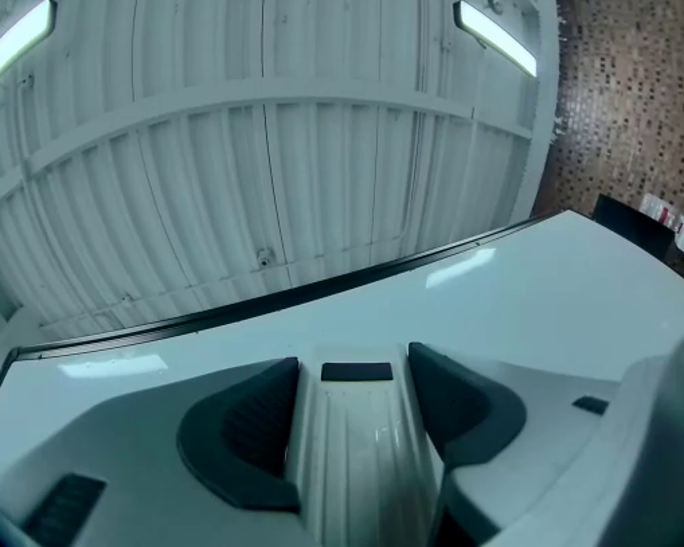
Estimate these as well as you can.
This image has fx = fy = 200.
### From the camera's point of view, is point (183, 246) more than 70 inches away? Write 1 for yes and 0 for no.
0

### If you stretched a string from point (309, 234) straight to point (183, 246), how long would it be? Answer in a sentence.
The actual distance between point (309, 234) and point (183, 246) is close to 32.9 inches.

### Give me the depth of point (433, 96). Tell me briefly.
The distance from the camera to point (433, 96) is 38.9 inches.

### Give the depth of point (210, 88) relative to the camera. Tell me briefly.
The scene depth at point (210, 88) is 24.9 inches.

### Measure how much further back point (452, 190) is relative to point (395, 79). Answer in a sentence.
The camera's distance to point (452, 190) is greater than its distance to point (395, 79) by 27.8 inches.

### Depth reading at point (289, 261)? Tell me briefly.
Point (289, 261) is at a depth of 57.0 inches.

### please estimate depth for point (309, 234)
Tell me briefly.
Along the camera's viewing axis, point (309, 234) is 54.6 inches out.

